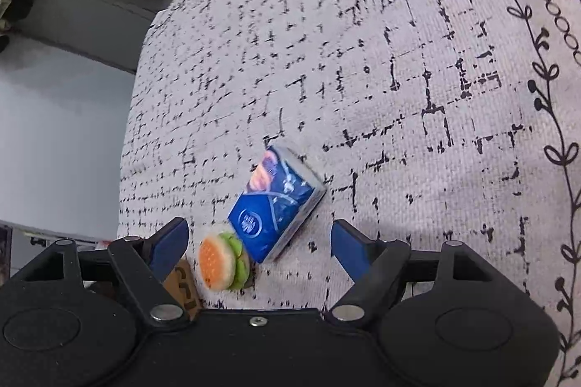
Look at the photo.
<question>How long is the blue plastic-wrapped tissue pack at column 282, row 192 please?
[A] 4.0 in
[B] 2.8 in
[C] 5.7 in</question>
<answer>B</answer>
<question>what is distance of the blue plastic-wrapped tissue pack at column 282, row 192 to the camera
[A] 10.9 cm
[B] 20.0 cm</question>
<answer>B</answer>
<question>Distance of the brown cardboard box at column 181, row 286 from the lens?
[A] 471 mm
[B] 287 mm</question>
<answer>B</answer>
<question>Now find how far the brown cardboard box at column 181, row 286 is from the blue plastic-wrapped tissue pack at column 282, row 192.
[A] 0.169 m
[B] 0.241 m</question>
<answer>A</answer>
